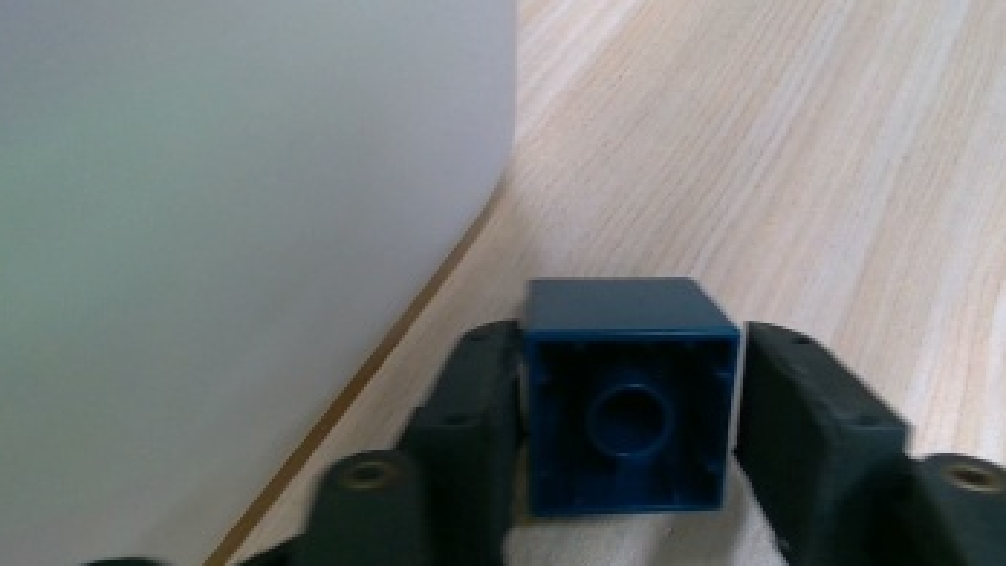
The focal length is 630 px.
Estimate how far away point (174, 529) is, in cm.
7.8
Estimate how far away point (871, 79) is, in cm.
16.2
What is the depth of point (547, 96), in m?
0.153
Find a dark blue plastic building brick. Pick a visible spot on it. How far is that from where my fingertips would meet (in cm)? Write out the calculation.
Where the fingertips would meet: pixel (634, 385), depth ≈ 11.4 cm
Dark blue plastic building brick: pixel (628, 336), depth ≈ 8.3 cm
Ahead = object depth − fingertip depth = 8.3 − 11.4 = -3.1 cm
Right of the fingertips ≈ -0.3 cm
Down from the fingertips ≈ -0.8 cm
Distance = √(ahead² + right² + down²) = √((-3.1)² + (-0.3)² + (-0.8)²) = 3.2 cm
